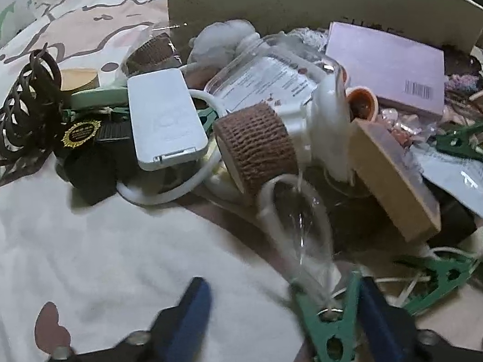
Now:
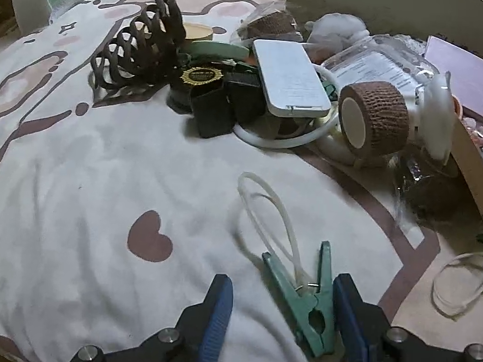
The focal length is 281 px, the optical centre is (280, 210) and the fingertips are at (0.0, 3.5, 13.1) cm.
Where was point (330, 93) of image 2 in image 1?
[209, 125]
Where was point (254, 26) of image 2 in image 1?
[133, 59]
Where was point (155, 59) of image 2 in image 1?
[40, 123]
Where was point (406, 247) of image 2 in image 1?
[319, 295]
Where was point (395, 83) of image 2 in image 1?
[289, 91]
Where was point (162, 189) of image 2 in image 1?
[56, 276]
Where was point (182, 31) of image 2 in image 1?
[56, 89]
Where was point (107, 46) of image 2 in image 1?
out of view
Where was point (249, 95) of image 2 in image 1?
[125, 148]
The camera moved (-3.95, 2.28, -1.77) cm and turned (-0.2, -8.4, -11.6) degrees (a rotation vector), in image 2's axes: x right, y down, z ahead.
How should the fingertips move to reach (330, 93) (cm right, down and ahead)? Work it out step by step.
Match in image 1: (209, 125)
Lens distortion: too large to triangulate
Estimated depth ≈ 17.7 cm
Right of the camera ≈ 3.4 cm
Down from the camera ≈ -7.9 cm
From the fingertips = (right, down, depth) - fingertips = (3.4, -7.9, 17.7) - (0.0, 3.5, 13.1) = (3.4, -11.4, 4.6) cm
If I closed now, would that point be between the fingertips? no
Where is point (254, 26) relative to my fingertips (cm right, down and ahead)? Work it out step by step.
Match in image 1: (133, 59)
Lens distortion: too large to triangulate
Estimated depth ≈ 20.5 cm
Right of the camera ≈ -2.2 cm
Down from the camera ≈ -16.0 cm
From the fingertips = (right, down, depth) - fingertips = (-2.2, -16.0, 20.5) - (0.0, 3.5, 13.1) = (-2.2, -19.5, 7.4) cm
If I closed now, would that point be between the fingertips? no
